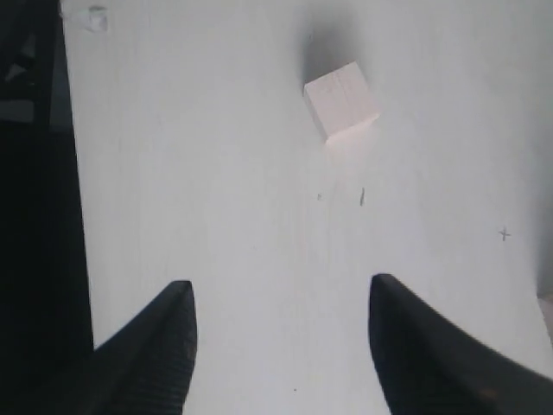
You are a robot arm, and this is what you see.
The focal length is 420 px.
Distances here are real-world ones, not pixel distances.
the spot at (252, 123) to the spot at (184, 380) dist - 23.2 cm
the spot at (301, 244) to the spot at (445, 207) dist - 11.1 cm
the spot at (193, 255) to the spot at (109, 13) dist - 20.1 cm
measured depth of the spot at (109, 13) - 33.9 cm
